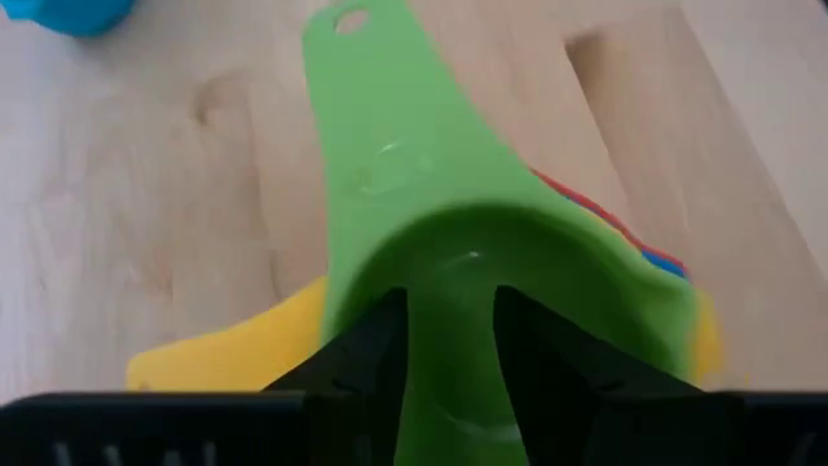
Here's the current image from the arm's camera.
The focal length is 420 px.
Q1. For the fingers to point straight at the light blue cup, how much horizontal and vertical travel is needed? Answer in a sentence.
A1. Lining the jaws up with the light blue cup requires a translation of 18.4 cm left and 8.8 cm up.

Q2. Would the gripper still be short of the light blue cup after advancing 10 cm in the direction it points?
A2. yes

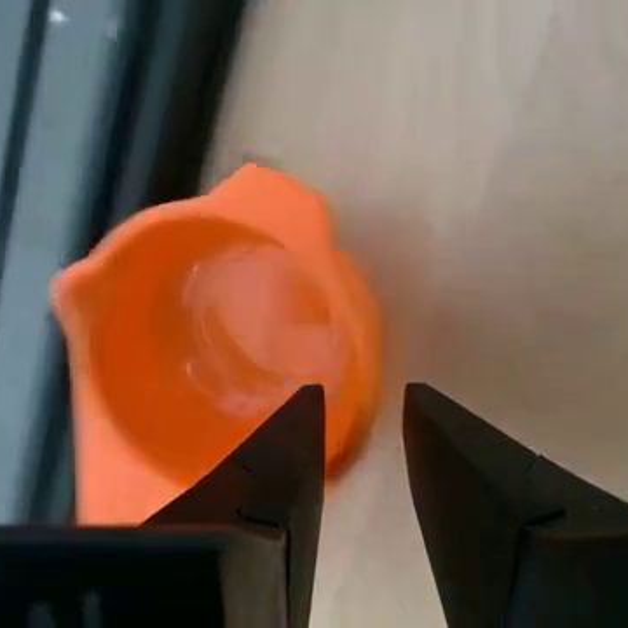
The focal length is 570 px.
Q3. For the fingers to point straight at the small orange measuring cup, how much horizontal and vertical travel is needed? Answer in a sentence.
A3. Lining the jaws up with the small orange measuring cup requires a translation of 3.3 cm left and 1.2 cm up.

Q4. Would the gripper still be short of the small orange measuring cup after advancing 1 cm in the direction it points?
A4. yes

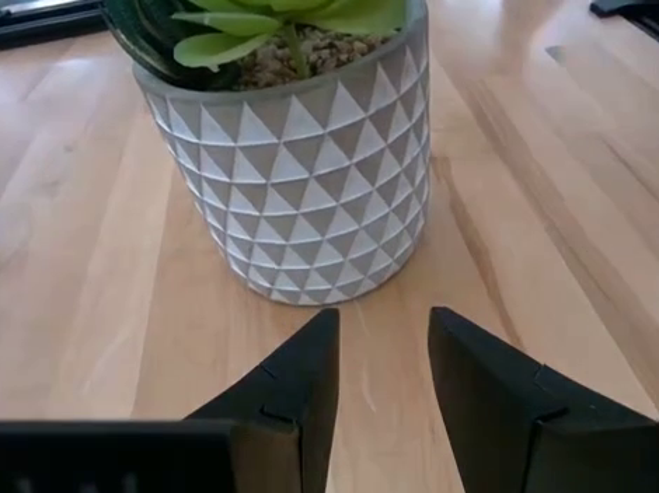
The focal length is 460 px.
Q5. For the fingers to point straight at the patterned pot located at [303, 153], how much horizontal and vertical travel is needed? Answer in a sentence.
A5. Lining the jaws up with the patterned pot requires a translation of 2.6 cm left and 3.4 cm up.

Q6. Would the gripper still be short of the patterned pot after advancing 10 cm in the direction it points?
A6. no

